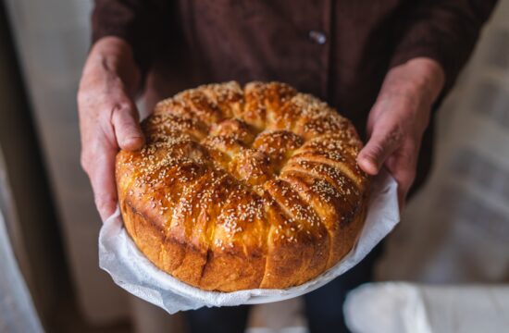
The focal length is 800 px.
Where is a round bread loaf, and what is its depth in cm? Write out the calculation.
Position in the image: (243, 186)
Edges: (117, 190), (367, 184)
Size in pixels = sqrt((367 - 117)**2 + (190 - 184)**2) = 250 px
Actual size ~ 26.0 cm
Depth = focal length * actual size / size in pixels = 800 * 26.0 / 250 = 83.2 cm
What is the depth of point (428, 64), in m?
1.003
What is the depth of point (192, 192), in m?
0.812
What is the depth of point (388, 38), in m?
1.055
